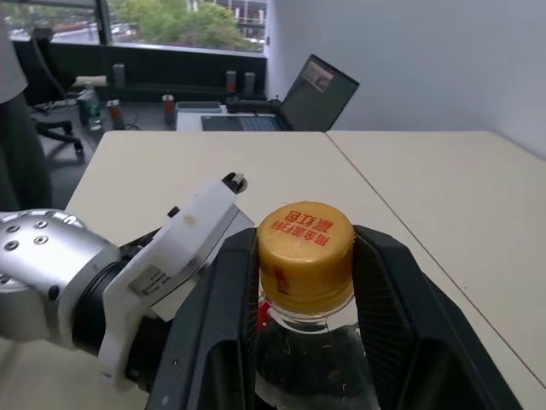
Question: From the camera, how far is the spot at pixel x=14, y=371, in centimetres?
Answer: 23.8

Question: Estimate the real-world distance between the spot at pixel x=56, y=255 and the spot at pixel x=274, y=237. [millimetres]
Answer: 126

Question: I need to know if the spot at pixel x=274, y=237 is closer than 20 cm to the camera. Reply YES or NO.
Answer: YES

